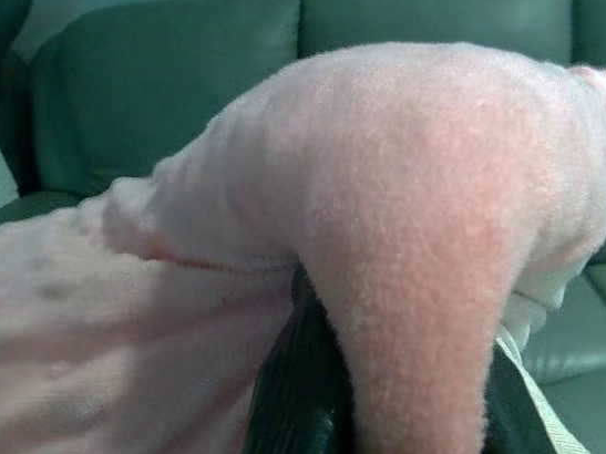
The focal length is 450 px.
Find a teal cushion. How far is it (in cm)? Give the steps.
Position in the image: (516, 9)
Edges: (302, 10), (569, 16)
Size in the image = √((569 − 302)² + (16 − 10)²) = 267 px
Real size ≈ 52.7 cm
Depth = focal length × real size ÷ size in the image = 450 × 52.7 ÷ 267 = 88.8 cm
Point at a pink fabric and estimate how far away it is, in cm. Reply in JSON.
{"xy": [435, 177], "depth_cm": 5.7}
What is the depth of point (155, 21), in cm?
94.6
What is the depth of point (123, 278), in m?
0.12
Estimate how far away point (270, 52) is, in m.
0.94
